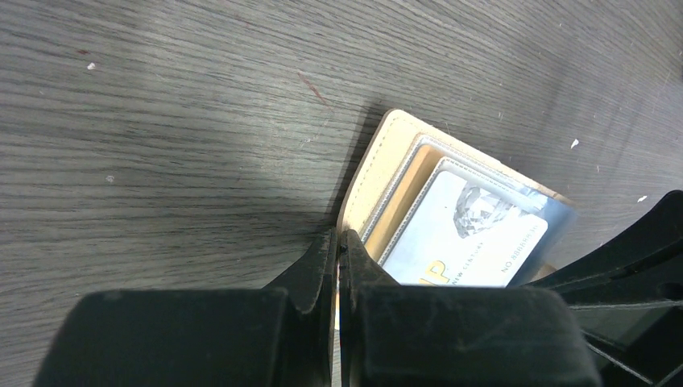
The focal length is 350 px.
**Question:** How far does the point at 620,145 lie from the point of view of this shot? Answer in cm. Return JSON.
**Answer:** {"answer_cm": 30.3}

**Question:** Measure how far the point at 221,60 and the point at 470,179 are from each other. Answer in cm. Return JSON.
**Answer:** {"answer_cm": 11.6}

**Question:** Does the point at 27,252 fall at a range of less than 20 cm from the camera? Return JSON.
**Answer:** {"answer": true}

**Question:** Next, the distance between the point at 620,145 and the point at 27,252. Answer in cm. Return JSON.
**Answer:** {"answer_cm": 39.7}

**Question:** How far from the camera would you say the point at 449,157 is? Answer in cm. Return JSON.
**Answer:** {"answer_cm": 15.6}

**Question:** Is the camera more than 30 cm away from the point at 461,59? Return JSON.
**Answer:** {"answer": false}

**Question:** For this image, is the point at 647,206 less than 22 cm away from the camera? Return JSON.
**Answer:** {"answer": false}

